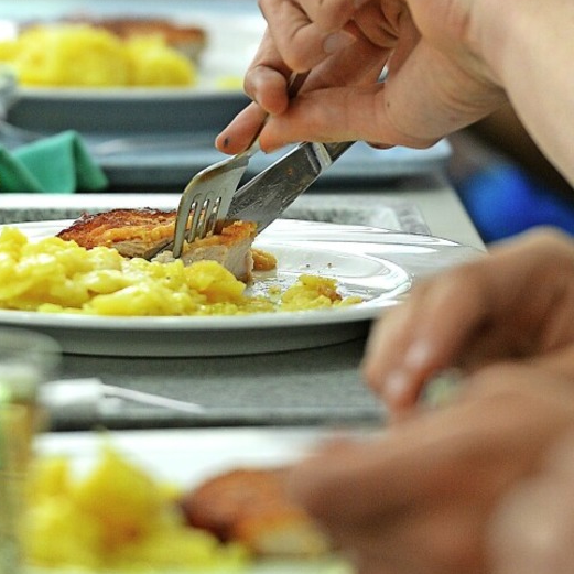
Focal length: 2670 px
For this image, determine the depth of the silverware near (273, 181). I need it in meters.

1.343 m

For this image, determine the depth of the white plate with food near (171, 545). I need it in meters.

0.889 m

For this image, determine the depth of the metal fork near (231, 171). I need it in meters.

1.323 m

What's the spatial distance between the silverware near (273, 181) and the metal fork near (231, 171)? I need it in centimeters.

2.9 cm

